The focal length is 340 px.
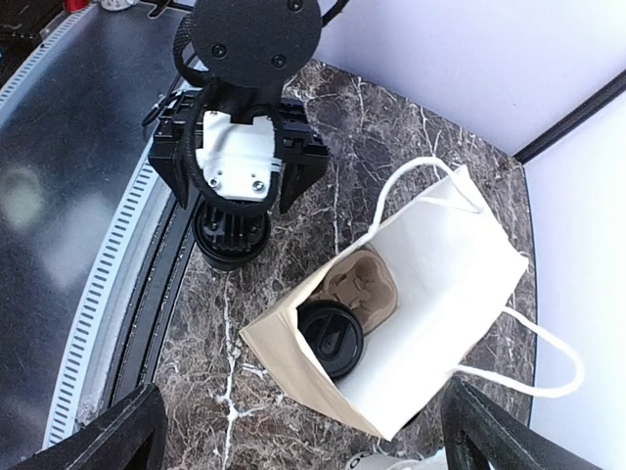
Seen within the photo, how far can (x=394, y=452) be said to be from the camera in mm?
427

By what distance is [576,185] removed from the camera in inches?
23.88

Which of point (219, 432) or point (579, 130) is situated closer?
point (219, 432)

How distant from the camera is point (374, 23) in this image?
599mm

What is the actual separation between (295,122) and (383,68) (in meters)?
0.585

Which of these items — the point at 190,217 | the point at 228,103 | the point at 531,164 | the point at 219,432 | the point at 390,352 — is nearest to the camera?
the point at 228,103

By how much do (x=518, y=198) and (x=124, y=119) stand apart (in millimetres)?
873

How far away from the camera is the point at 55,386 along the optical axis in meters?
0.324

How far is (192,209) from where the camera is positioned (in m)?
0.463

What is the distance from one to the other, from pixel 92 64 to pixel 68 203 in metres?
0.299

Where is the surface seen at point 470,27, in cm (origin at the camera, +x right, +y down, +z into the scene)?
(34.7, -43.1, 54.4)

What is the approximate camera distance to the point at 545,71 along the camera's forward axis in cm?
56.6

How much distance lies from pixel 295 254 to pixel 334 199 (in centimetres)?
11.8

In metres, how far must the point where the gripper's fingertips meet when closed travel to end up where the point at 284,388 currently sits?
0.330

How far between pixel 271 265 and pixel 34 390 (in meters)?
0.386

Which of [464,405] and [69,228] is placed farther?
[69,228]

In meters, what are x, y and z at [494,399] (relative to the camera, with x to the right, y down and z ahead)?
(0.357, 0.305, 0.507)

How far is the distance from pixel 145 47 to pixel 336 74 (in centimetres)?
40.5

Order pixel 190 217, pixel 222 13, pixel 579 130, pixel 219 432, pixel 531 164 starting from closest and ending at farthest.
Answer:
pixel 222 13 → pixel 219 432 → pixel 190 217 → pixel 579 130 → pixel 531 164

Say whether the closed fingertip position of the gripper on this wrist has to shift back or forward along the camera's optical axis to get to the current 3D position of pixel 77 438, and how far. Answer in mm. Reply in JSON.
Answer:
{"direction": "back", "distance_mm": 37}

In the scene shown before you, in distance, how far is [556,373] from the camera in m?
0.521

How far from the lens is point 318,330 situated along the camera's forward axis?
1.066ft

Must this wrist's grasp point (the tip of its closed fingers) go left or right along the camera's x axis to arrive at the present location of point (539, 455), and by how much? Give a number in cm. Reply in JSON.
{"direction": "right", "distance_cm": 5.0}

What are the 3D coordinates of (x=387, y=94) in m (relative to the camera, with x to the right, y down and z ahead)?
(0.187, -0.314, 0.688)

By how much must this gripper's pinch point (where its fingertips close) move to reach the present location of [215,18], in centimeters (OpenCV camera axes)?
(-3.7, -14.2, 2.3)

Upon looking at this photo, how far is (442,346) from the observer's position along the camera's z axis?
0.817 feet
